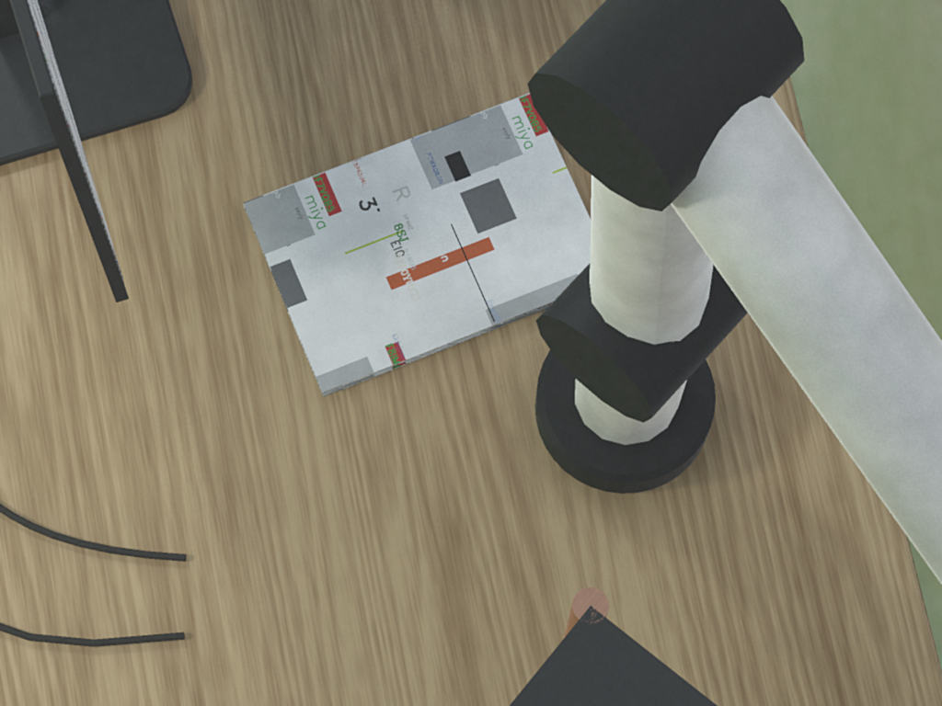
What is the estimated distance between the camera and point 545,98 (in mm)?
1147

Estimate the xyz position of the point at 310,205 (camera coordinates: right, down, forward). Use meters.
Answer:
(-0.103, -0.094, 1.651)

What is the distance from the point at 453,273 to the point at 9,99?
12.23 inches

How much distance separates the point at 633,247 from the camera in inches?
49.87

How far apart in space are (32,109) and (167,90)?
0.288 feet

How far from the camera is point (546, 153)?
166.4cm

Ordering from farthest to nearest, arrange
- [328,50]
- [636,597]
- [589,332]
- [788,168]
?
[328,50]
[636,597]
[589,332]
[788,168]

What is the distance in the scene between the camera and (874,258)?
116.1 cm

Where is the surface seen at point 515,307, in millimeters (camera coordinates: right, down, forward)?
(28, -29, 1633)

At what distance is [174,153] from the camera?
65.77 inches

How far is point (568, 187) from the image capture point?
165.7 centimetres

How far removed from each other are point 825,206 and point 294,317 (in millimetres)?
552

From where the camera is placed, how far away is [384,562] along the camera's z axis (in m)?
1.592

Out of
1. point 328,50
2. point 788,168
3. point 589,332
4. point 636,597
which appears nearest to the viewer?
point 788,168

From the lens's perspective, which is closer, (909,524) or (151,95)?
(909,524)

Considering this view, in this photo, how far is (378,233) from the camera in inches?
64.81

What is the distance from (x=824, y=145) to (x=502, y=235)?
0.890 meters

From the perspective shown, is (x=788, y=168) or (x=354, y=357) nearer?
(x=788, y=168)

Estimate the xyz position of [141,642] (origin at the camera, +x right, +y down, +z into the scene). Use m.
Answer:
(-0.201, 0.176, 1.572)

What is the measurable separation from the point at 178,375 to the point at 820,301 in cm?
58.6

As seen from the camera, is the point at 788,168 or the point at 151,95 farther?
the point at 151,95

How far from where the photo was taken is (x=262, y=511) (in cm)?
160.0
